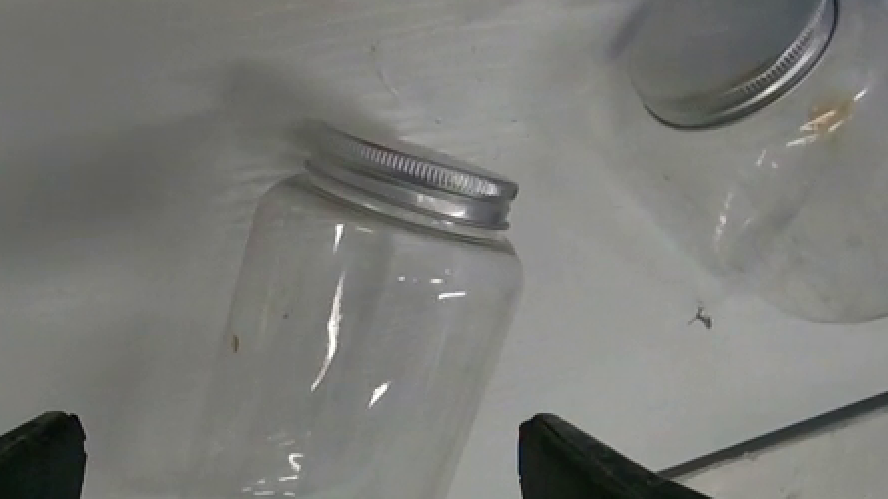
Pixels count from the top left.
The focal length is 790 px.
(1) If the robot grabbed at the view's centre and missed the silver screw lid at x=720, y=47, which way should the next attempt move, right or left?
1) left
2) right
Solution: 2
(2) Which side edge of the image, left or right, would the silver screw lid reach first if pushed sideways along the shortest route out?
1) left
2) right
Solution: 2
